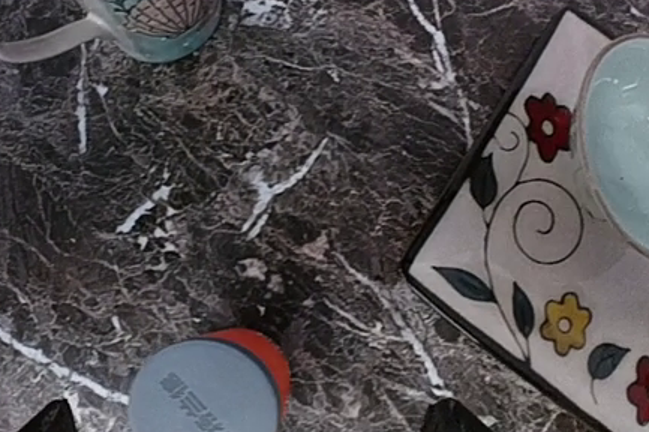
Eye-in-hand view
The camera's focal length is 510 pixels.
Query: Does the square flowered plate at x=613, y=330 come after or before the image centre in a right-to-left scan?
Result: before
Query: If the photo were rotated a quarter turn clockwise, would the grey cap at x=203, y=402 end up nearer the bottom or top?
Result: top
